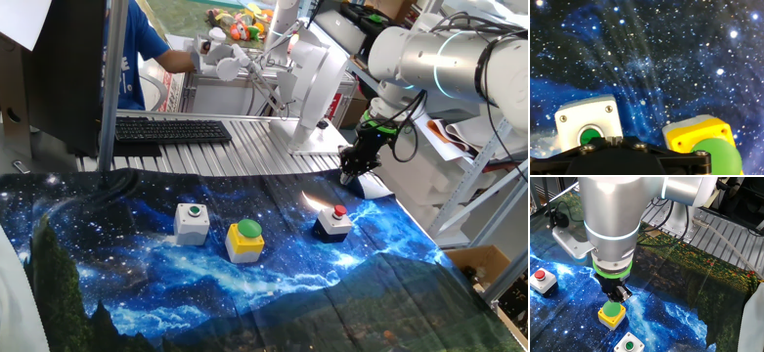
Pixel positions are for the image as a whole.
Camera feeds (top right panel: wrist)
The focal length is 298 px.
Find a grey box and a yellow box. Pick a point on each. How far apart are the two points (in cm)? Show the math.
Grey box: pixel (586, 120), depth ≈ 34.1 cm
Yellow box: pixel (698, 131), depth ≈ 33.4 cm
Offset in the image plane ≈ 12.6 cm
Depth offset = 34.1 - 33.4 = 0.7 cm
Total distance = √(offset in the image plane² + depth offset²) = √(12.6² + 0.7²) = 12.6 cm
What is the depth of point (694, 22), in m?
0.403
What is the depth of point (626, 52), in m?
0.405
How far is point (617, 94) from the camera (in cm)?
40.9
